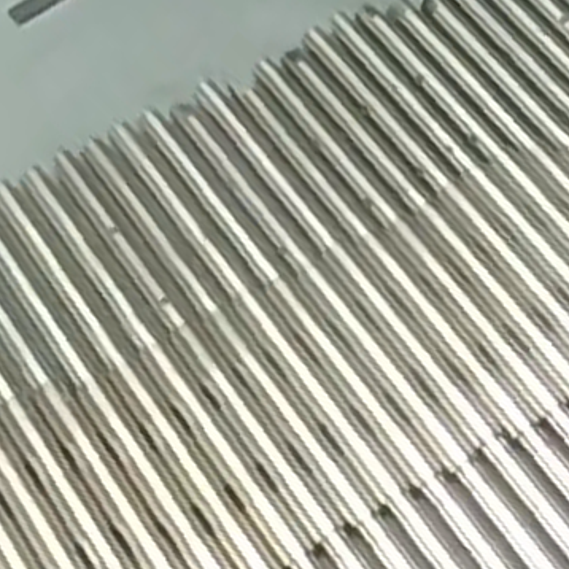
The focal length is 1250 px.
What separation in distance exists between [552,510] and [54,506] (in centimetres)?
13.0

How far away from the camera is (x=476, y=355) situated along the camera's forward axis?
34.4cm

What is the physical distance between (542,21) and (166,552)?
0.679 feet

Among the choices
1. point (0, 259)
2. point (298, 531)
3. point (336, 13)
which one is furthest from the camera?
point (336, 13)

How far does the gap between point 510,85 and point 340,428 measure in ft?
0.421

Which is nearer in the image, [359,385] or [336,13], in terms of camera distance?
[359,385]

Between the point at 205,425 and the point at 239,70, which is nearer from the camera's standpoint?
the point at 205,425

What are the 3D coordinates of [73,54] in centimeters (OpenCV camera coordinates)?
(-6.7, -7.3, 40.4)

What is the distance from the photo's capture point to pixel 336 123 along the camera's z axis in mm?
387

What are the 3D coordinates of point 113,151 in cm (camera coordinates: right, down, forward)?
(-5.2, -4.0, 38.5)

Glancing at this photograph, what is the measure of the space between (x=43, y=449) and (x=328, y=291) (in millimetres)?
89

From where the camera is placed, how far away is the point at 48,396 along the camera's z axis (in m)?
0.344

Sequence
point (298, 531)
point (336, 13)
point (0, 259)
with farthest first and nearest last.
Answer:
1. point (336, 13)
2. point (0, 259)
3. point (298, 531)

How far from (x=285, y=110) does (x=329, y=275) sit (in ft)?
0.202

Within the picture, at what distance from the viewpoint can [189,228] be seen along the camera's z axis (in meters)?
0.371

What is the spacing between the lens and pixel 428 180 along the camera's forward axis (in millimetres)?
374

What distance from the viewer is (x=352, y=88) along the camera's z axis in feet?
1.288

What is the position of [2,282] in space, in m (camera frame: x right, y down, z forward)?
(-0.080, -0.001, 0.363)

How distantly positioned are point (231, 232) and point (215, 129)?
0.037 meters

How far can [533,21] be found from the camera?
402mm

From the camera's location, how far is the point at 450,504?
32.4 centimetres

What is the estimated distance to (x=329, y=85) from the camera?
39.4cm
